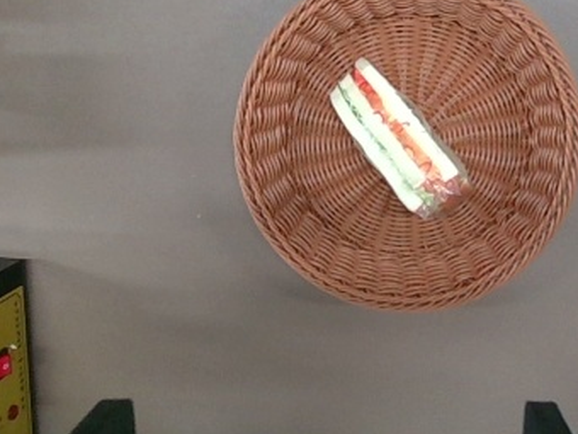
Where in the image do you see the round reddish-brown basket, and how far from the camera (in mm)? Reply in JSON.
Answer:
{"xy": [277, 210], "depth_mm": 594}

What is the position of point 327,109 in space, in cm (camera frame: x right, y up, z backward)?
(3.5, 9.6, -58.9)

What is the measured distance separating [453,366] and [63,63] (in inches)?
18.37

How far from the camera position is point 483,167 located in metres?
0.578

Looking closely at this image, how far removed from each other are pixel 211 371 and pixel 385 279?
0.209m

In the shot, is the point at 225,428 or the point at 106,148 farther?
the point at 225,428

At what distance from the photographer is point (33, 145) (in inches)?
25.88

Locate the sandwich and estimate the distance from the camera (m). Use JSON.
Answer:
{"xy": [396, 138], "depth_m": 0.503}

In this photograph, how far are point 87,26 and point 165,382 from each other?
350 mm

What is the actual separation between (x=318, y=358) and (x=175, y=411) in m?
0.158

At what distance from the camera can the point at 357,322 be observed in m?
0.646

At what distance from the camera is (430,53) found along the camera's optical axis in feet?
1.847

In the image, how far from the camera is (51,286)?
0.687m

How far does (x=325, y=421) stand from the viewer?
674 mm

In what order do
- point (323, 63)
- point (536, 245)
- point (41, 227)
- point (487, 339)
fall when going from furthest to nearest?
1. point (41, 227)
2. point (487, 339)
3. point (323, 63)
4. point (536, 245)

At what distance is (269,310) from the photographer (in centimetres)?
65.7

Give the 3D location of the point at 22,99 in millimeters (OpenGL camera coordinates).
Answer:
(-244, 110, -648)

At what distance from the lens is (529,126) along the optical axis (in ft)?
1.834

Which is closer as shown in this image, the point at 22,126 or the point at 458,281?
the point at 458,281
